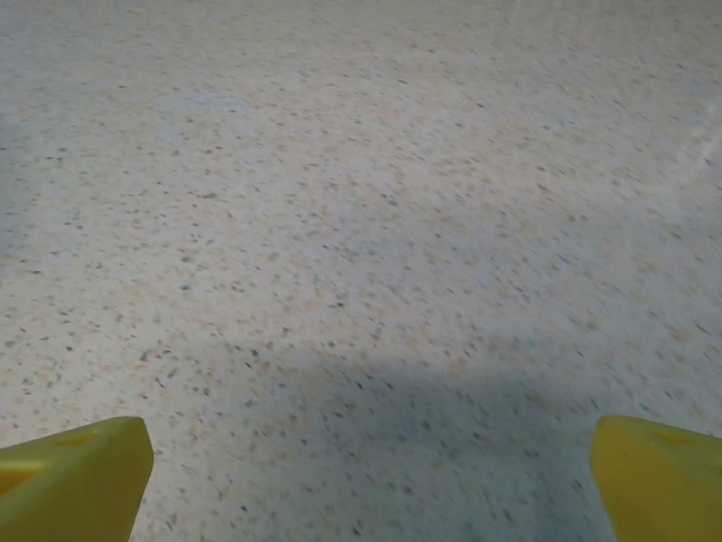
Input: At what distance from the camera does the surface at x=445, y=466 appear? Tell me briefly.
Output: Its depth is about 16.2 centimetres.
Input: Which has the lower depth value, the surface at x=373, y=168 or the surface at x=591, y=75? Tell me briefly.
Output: The surface at x=373, y=168 is nearer the lens.
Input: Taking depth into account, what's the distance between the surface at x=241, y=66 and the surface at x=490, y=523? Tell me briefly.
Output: It's about 32.4 centimetres.
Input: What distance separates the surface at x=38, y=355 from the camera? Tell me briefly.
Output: The depth is 19.1 centimetres.
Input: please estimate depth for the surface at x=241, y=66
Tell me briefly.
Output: I'd say 32.3 centimetres.
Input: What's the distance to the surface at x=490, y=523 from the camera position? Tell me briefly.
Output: I'd say 15.1 centimetres.
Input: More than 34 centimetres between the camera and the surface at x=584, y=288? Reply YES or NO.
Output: NO
